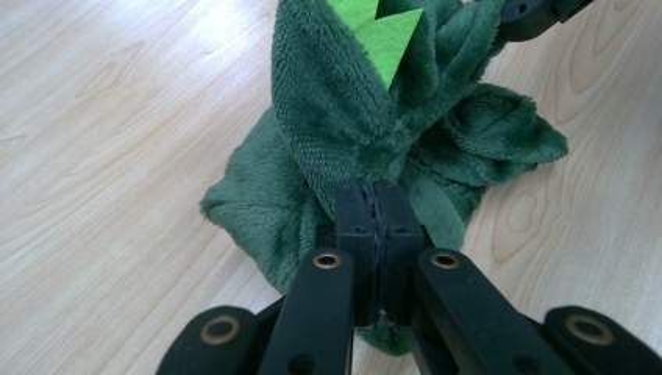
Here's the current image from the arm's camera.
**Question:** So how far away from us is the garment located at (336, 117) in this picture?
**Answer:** About 10.0 cm.

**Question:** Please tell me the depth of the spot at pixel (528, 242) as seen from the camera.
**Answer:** It's about 16.9 cm away.

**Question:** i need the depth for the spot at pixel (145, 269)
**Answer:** Somewhere near 17.4 cm.

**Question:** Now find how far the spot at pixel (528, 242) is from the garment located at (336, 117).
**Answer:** Best guess: 12.8 cm.

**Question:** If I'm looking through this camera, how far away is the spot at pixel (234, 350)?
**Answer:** Estimated at 5.2 cm.

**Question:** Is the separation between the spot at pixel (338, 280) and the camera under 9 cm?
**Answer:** yes

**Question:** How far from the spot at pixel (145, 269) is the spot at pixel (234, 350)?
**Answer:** About 14.7 cm apart.

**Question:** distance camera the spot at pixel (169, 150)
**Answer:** It's about 20.5 cm away.

